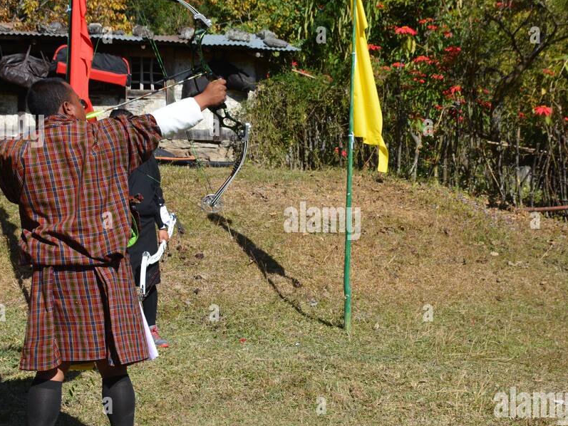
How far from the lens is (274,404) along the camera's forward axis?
5370 mm

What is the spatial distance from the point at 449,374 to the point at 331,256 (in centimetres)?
341

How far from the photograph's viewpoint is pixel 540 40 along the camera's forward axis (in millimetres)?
11995

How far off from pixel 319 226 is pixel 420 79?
362 centimetres

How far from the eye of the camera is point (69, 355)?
3.70m

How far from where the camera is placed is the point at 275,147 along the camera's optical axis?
43.9ft

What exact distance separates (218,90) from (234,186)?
764 centimetres

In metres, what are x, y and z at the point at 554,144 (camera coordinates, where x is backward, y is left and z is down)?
(-11.78, -4.09, -1.03)

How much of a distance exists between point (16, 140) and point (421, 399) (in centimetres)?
326

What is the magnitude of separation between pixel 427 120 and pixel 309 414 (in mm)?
7976

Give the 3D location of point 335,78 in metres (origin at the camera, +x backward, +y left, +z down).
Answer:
(-13.48, -0.88, -2.29)

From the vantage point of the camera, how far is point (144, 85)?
49.0 ft

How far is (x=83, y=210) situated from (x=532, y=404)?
346cm

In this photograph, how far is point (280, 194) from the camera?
1104cm

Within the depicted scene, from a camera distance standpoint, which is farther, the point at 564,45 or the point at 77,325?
the point at 564,45

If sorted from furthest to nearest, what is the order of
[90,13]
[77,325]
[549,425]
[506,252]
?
[90,13]
[506,252]
[549,425]
[77,325]

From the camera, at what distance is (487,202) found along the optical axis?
12035mm

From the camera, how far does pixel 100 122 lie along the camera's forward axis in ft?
12.5

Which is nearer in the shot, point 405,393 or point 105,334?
point 105,334

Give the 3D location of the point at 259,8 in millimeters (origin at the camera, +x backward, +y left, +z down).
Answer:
(-16935, 516, -4300)

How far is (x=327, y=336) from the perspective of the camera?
7185 millimetres

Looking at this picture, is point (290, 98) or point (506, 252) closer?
point (506, 252)

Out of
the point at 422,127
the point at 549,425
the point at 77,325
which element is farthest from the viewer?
the point at 422,127
